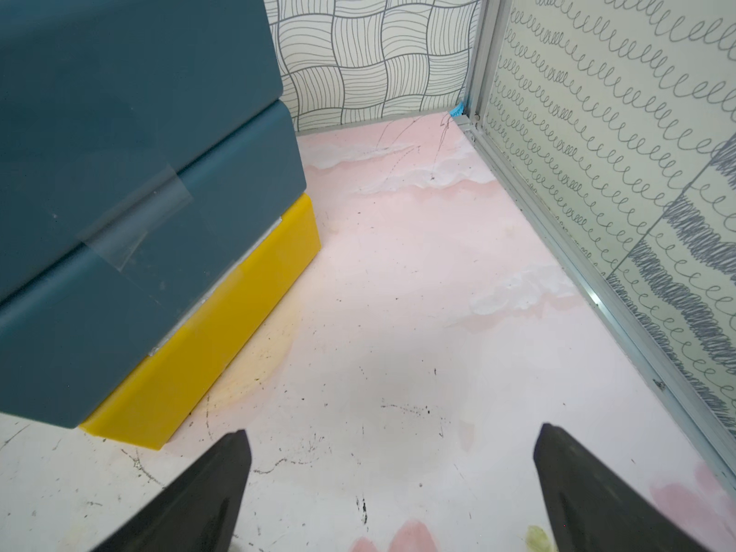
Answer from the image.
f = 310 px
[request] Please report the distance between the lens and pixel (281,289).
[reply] 29.1 cm
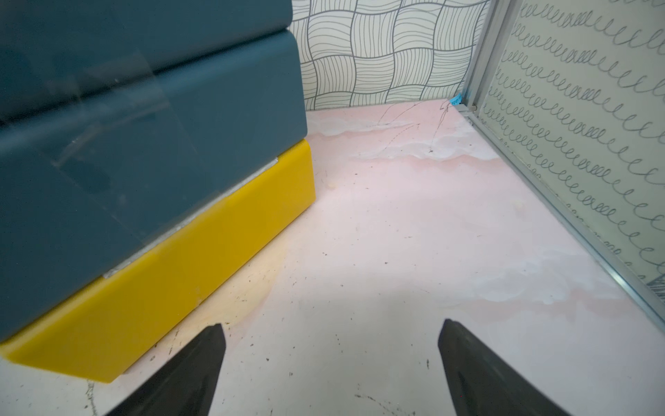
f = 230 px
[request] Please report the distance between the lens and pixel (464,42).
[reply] 39.4 cm
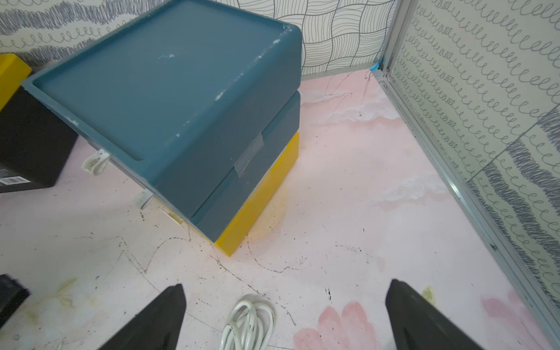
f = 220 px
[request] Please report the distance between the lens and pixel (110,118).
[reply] 17.8 cm
